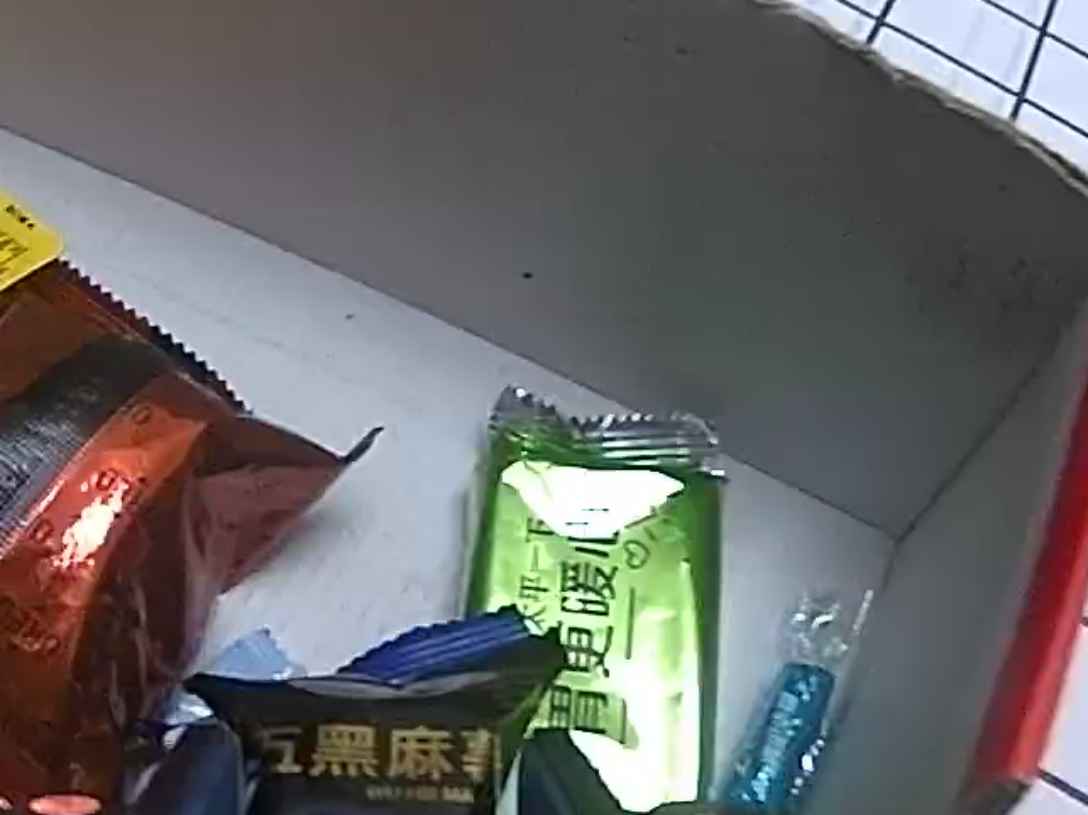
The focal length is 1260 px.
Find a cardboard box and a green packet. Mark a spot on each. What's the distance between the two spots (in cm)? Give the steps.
Cardboard box: at (410, 139), depth ≈ 23.0 cm
Green packet: at (598, 513), depth ≈ 22.5 cm
Offset in the image plane ≈ 7.7 cm
Depth offset = 23.0 - 22.5 = 0.5 cm
Straight-line distance = √(offset in the image plane² + depth offset²) = √(7.7² + 0.5²) = 7.7 cm
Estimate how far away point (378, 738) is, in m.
0.145
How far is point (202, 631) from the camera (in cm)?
21.3
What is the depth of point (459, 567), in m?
0.242
